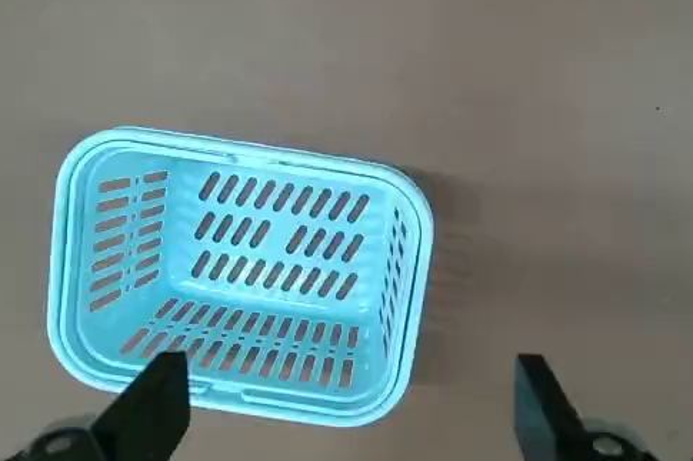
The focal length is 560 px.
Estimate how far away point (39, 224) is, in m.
0.655
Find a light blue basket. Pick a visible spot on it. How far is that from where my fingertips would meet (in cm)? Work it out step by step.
Where the fingertips would meet: pixel (354, 363), depth ≈ 15.6 cm
Light blue basket: pixel (272, 261), depth ≈ 65.1 cm
Forward = object depth - fingertip depth = 65.1 - 15.6 = 49.5 cm
Right of the fingertips ≈ -12.3 cm
Down from the fingertips ≈ 4.2 cm
Straight-line distance = sqrt(forward^2 + right^2 + down^2) = sqrt(49.5^2 + (-12.3)^2 + 4.2^2) = 51.2 cm
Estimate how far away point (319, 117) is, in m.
0.632
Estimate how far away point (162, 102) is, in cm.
63.4
